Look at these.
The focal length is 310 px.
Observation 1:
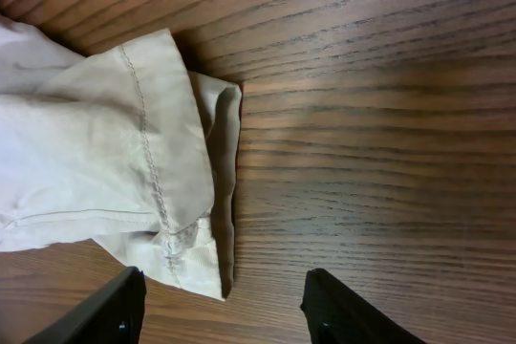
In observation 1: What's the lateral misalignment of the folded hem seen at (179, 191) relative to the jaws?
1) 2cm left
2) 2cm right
1
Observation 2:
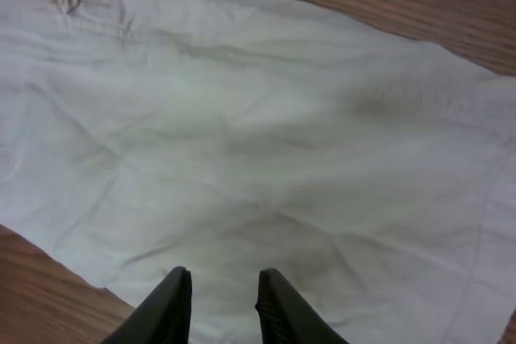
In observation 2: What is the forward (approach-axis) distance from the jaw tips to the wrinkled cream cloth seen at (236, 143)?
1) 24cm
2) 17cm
2
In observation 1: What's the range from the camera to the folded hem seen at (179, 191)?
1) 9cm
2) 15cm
2
